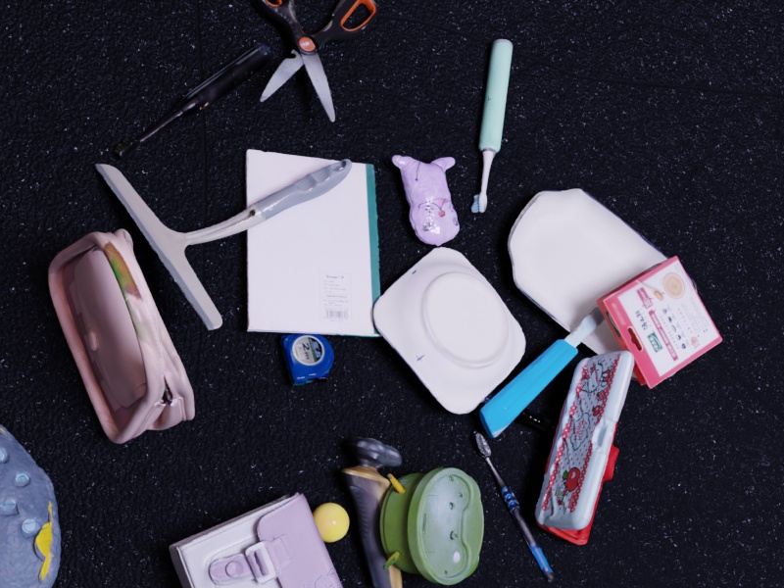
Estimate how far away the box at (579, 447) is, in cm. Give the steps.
Edge pixels: (612, 352), (562, 538)
Real size across the view: about 21.0 cm
Size in pixels = sqrt((612 - 562)^2 + (538 - 352)^2) = 193 px
Focal length: about 900 px
Depth = focal length * real size / size in pixels = 900 * 21.0 / 193 = 97.9 cm
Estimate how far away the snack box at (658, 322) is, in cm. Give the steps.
Edge pixels: (635, 277), (684, 367)
Real size across the view: about 11.7 cm
Size in pixels = sqrt((684 - 635)^2 + (367 - 277)^2) = 102 px
Depth = focal length * real size / size in pixels = 900 * 11.7 / 102 = 103.2 cm
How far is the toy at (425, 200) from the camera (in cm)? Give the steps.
Edge pixels: (438, 158), (438, 245)
Real size across the view: about 10.1 cm
Size in pixels = 245 - 158 = 87 px
Depth = focal length * real size / size in pixels = 900 * 10.1 / 87 = 104.5 cm
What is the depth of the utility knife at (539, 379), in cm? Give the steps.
Edge pixels: (600, 310), (483, 427)
Real size across the view: about 18.5 cm
Size in pixels = sqrt((600 - 483)^2 + (427 - 310)^2) = 165 px
Depth = focal length * real size / size in pixels = 900 * 18.5 / 165 = 100.9 cm
